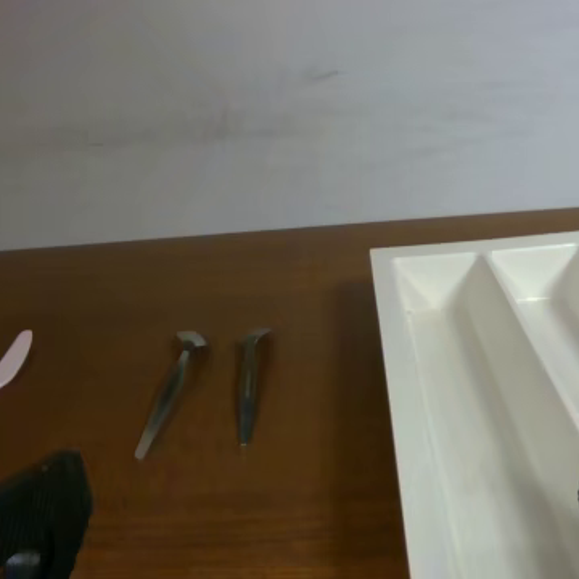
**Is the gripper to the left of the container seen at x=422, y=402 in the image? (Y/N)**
Y

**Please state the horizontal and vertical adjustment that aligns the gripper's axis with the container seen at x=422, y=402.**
right by 4.5 centimetres; down by 10.7 centimetres

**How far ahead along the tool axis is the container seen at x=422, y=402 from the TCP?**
15.7 centimetres

